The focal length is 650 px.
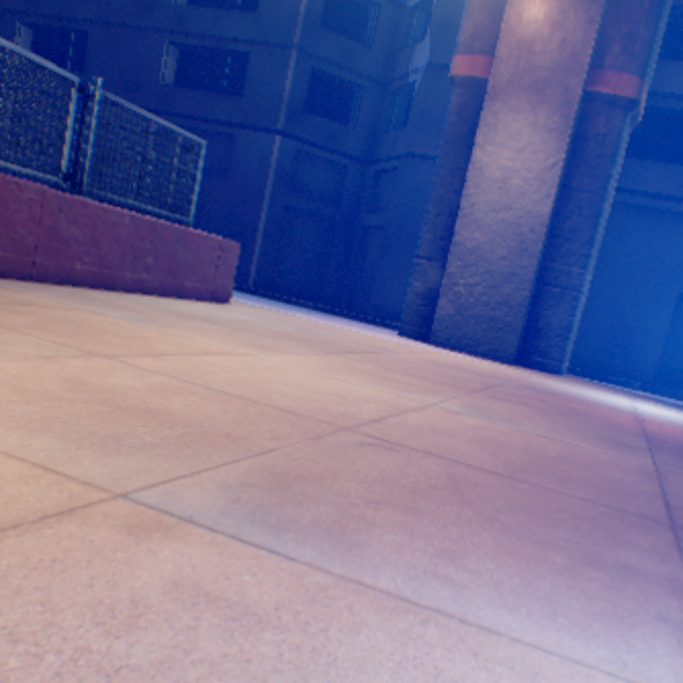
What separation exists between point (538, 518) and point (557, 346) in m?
9.11

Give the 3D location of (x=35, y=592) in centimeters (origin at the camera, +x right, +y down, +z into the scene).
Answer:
(-55, 46, 122)

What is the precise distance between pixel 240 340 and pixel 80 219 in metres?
2.66

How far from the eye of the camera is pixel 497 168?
35.8 ft

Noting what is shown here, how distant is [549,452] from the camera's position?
143 inches

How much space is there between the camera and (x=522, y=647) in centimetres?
132

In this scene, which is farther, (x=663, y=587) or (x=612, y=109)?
(x=612, y=109)

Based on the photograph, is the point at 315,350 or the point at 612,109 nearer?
the point at 315,350

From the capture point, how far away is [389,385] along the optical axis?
5.06 meters

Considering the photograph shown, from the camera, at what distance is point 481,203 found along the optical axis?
11028mm

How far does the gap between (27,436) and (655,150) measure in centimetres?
2261

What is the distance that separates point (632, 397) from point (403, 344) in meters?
3.66

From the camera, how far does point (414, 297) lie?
39.1 feet

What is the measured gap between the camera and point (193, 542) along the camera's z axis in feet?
5.10

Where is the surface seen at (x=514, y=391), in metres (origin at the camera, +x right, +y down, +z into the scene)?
(1.83, 0.54, 6.67)

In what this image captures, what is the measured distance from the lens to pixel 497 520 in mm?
2171

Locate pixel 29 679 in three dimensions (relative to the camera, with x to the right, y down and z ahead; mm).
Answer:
(-454, 502, 980)

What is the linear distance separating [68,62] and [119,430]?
102 feet

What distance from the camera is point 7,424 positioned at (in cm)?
220

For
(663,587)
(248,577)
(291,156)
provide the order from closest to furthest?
1. (248,577)
2. (663,587)
3. (291,156)

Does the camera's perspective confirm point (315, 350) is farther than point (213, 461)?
Yes

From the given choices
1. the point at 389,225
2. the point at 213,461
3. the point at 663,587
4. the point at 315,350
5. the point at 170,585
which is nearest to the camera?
the point at 170,585

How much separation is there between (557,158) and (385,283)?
13.3 m
